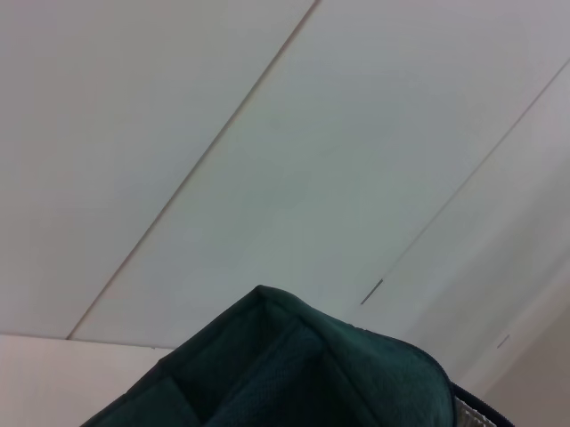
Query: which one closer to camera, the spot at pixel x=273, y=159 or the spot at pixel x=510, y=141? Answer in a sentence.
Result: Between the spot at pixel x=273, y=159 and the spot at pixel x=510, y=141, the one more in the foreground is the spot at pixel x=273, y=159.
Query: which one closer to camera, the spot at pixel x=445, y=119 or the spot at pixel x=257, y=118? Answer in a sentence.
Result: Between the spot at pixel x=445, y=119 and the spot at pixel x=257, y=118, the one more in the foreground is the spot at pixel x=257, y=118.
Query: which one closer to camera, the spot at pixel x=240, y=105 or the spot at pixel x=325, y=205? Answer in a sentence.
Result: Between the spot at pixel x=240, y=105 and the spot at pixel x=325, y=205, the one more in the foreground is the spot at pixel x=240, y=105.
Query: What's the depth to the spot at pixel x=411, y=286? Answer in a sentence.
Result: The spot at pixel x=411, y=286 is at a depth of 756 millimeters.
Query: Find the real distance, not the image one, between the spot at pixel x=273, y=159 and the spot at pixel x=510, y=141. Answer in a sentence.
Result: The real-world distance between the spot at pixel x=273, y=159 and the spot at pixel x=510, y=141 is approximately 373 millimeters.
